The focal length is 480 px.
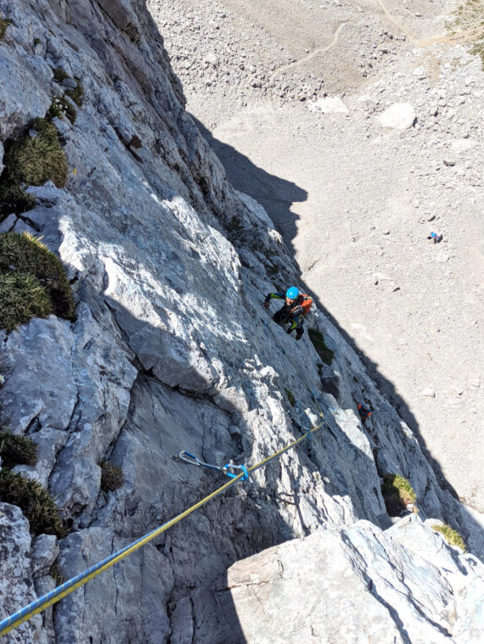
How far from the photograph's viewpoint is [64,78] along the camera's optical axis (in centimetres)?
1619

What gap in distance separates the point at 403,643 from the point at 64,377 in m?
6.58

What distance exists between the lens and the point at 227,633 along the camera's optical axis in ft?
23.4

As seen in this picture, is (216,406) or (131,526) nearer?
(131,526)

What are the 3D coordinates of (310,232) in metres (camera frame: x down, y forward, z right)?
(-9.37, 50.66, 7.21)

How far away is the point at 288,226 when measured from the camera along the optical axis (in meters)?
50.8

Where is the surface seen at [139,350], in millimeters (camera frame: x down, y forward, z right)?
(657, 10746, -2269)

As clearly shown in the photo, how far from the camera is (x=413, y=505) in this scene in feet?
77.5

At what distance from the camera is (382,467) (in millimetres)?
24885

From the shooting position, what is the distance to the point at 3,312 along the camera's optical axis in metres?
7.92

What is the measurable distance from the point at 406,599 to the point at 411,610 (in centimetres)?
28

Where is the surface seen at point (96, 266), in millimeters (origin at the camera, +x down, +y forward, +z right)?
(-1206, 10815, -3217)

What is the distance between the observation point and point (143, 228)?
14968 mm

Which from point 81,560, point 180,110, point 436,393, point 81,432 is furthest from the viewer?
point 436,393

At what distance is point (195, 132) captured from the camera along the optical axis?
1180 inches

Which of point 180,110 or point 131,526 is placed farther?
point 180,110

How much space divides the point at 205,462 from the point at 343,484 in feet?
28.4

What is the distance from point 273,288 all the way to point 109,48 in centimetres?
1476

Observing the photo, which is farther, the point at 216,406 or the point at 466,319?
the point at 466,319

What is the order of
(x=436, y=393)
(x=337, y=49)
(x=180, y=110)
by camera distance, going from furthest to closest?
(x=337, y=49) → (x=436, y=393) → (x=180, y=110)

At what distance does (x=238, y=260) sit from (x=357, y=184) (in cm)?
3949

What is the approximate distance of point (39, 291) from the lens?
28.2ft

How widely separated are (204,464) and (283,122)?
201ft
